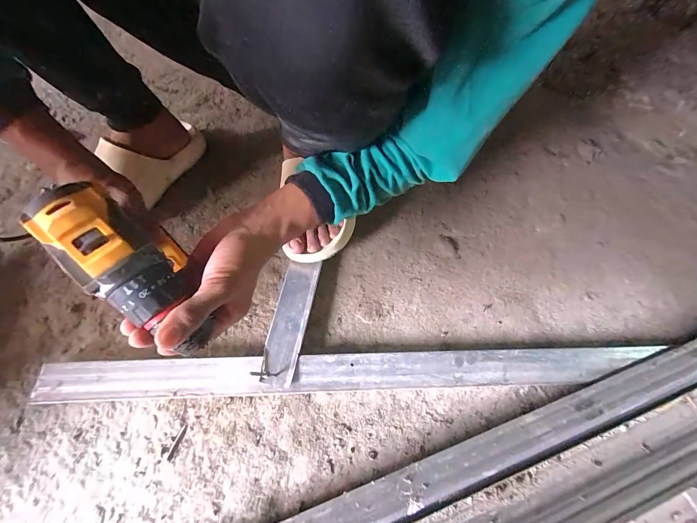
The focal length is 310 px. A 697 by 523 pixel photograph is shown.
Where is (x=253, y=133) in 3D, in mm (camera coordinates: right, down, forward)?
(-189, -254, 604)

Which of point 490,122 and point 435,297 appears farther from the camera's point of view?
point 435,297

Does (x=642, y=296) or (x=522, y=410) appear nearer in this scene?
(x=522, y=410)

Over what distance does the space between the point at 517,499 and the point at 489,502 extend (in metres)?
0.031

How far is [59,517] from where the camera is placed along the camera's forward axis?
0.333 meters

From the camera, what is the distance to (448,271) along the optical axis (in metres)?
0.498

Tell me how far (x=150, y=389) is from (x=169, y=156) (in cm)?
36.6

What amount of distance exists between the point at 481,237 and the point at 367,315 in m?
0.255

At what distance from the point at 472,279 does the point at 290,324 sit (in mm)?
295

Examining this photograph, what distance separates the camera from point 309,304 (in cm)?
43.8

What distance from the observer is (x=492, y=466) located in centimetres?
32.8

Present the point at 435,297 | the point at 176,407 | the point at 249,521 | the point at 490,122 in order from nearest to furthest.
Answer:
the point at 490,122, the point at 249,521, the point at 176,407, the point at 435,297

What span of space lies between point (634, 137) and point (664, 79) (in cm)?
14.7

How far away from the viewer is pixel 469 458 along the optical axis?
0.337 metres

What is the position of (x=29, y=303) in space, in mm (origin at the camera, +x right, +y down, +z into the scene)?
(-451, 59, 432)

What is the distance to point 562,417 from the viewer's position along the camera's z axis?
36.3cm

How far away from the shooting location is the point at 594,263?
1.786ft

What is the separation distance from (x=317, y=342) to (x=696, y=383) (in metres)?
0.494

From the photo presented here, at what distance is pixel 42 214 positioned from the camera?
0.208 meters

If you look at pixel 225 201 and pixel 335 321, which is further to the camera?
pixel 225 201

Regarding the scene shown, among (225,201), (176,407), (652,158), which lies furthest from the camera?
(652,158)

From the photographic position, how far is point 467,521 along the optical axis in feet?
1.027

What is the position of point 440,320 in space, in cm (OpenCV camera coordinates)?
(13.8, 8.9, 45.9)
